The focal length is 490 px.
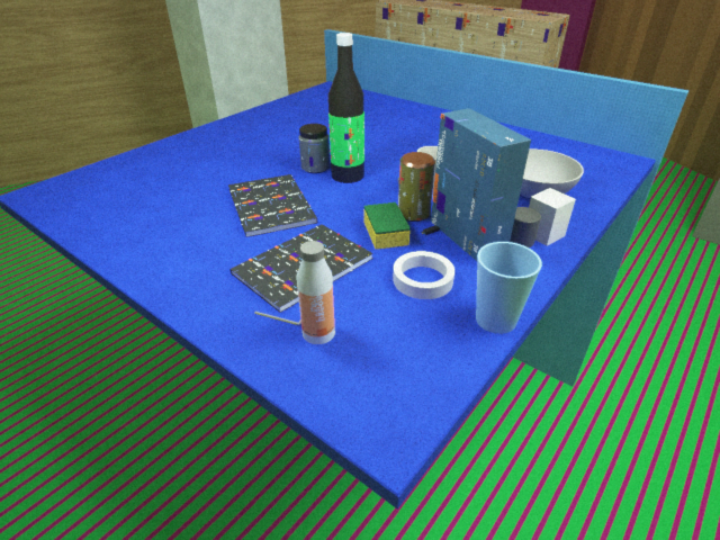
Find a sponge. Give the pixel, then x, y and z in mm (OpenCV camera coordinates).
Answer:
[386,225], at (48, -81, 889)

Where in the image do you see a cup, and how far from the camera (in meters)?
[504, 290], 0.660 meters

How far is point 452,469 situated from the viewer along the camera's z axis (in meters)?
1.45

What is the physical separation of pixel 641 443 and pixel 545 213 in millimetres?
1055

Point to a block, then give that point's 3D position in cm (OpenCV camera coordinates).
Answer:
(551,215), at (34.0, -9.7, 86.7)

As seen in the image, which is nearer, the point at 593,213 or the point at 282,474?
the point at 593,213

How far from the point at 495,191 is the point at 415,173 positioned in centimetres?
18.1

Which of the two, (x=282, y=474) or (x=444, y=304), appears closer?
(x=444, y=304)

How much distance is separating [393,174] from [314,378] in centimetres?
62.2

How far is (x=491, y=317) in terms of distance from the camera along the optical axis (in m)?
0.70

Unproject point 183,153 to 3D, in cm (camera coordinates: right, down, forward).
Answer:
(-44.7, -29.5, 124.3)

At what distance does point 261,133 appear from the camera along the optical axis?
1.35 meters

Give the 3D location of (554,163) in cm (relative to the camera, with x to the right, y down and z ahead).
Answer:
(43.2, -23.6, 109.0)

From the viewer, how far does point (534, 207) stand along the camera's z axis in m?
0.89

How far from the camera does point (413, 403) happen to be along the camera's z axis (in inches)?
24.47

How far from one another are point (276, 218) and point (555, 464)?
44.47 inches

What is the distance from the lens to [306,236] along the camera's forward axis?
35.84 inches

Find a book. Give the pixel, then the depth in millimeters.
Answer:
(285,261), 848 millimeters

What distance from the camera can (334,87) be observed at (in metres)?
1.00

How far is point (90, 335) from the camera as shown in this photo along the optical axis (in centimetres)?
191.1

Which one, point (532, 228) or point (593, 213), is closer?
point (532, 228)
